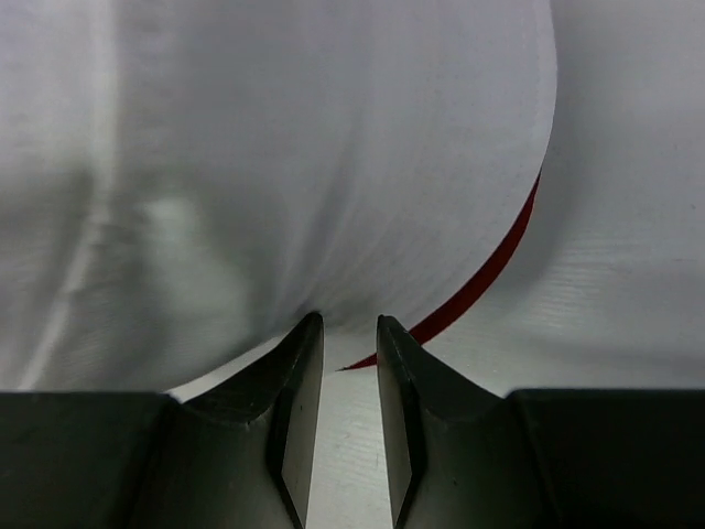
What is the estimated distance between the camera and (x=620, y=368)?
0.646ft

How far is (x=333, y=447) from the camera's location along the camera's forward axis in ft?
0.878

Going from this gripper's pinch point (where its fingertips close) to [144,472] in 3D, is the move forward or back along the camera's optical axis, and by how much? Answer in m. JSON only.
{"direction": "back", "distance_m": 0.116}

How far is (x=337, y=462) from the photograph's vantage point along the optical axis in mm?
265

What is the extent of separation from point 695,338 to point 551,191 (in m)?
0.089

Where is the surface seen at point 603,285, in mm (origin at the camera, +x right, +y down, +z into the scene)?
(119, 11, 203)

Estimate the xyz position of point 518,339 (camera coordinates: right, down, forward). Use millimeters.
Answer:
(85, 39, 220)

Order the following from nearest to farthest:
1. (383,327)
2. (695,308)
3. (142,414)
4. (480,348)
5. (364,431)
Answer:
(142,414) → (383,327) → (695,308) → (480,348) → (364,431)

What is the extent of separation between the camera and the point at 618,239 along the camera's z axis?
0.201 m

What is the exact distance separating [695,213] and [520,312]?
8.6 centimetres

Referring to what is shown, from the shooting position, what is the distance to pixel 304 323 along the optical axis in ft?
0.427

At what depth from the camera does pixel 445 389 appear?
0.082m

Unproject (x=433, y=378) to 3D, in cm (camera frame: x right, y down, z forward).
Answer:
(1.7, 2.3, 8.8)

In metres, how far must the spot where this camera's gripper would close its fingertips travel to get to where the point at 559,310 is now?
0.122

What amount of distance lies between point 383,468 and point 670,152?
0.713ft

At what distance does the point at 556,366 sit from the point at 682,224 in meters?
0.084

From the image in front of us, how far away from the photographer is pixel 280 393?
80 millimetres

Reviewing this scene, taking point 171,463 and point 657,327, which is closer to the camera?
point 171,463

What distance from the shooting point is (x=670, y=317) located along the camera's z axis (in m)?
0.189

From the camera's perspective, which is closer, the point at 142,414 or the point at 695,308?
the point at 142,414

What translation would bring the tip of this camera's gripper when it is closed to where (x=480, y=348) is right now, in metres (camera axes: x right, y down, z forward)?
(0.072, 0.026, 0.079)

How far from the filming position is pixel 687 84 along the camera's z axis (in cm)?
19.2

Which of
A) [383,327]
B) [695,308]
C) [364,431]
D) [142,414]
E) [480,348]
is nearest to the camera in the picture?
[142,414]

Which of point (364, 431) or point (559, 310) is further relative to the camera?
point (364, 431)

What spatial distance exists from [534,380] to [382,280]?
4.49 inches

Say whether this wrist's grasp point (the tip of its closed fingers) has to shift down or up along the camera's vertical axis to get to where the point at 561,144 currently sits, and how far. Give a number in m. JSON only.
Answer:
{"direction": "up", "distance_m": 0.078}

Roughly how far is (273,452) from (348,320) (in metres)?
0.088
